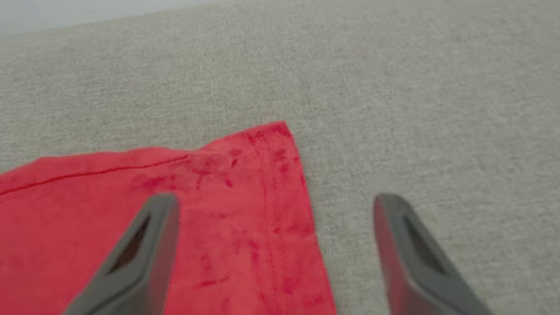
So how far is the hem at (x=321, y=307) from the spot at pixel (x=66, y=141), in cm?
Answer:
15.2 cm
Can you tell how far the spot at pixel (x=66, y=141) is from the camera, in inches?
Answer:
9.3 in
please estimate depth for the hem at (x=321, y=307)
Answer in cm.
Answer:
15.4 cm
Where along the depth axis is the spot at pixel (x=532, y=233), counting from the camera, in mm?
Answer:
175 mm
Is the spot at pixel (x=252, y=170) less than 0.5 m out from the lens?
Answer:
yes
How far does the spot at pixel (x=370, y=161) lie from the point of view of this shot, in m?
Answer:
0.208 m
